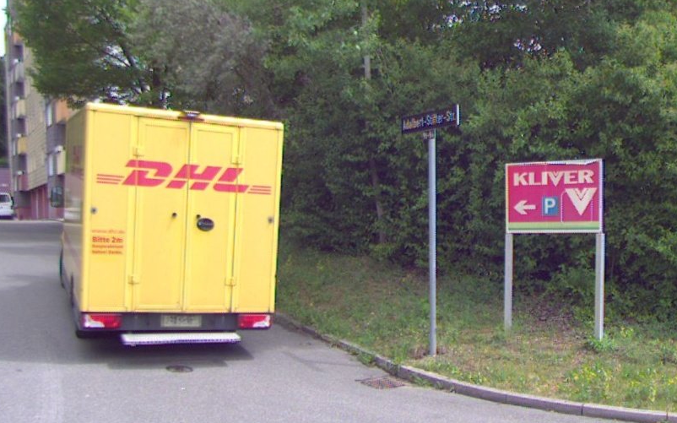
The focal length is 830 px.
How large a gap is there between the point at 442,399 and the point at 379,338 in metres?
2.32

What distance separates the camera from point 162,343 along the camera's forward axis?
880 centimetres

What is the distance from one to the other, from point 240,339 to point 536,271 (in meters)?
4.50

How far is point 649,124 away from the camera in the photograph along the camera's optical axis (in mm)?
10022

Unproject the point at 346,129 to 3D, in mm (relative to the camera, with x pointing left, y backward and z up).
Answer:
(-146, -13544, 1249)

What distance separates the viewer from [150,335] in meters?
10.7

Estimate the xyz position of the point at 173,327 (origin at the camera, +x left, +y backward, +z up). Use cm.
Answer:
(176, -915, -121)

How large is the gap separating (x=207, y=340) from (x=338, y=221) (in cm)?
592

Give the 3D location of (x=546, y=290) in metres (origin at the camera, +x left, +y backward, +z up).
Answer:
(-2.88, -11.25, -1.04)

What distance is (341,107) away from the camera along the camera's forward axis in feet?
43.7

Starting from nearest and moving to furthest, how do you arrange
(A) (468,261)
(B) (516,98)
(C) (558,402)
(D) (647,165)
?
(C) (558,402) < (D) (647,165) < (B) (516,98) < (A) (468,261)

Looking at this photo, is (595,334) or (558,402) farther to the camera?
(595,334)

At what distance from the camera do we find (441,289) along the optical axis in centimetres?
1164

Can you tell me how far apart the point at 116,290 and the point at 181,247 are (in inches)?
30.8

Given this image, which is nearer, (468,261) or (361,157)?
(468,261)

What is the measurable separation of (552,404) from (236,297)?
11.8ft

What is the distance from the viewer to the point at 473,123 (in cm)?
1089

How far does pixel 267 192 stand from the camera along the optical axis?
9.29 m

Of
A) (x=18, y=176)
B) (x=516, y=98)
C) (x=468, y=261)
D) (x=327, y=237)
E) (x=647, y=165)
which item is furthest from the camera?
(x=18, y=176)

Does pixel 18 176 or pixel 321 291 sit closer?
pixel 321 291

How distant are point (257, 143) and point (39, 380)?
3.18 metres

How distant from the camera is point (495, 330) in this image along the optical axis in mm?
9706

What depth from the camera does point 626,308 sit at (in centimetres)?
1037
